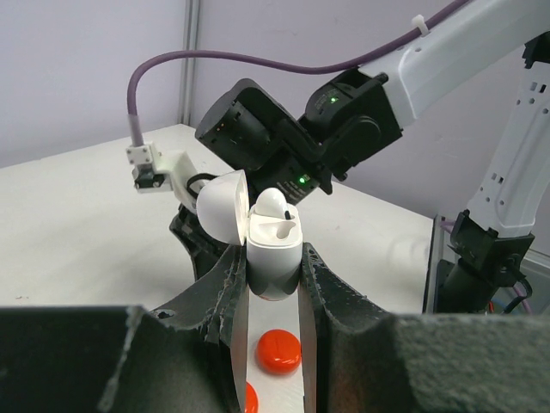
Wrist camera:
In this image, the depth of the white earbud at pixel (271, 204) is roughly 13.5 centimeters.
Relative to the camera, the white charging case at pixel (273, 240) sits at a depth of 11.9 centimeters.
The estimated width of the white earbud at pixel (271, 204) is 1.2 centimeters.
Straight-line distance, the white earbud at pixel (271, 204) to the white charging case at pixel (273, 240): 2.1 centimeters.
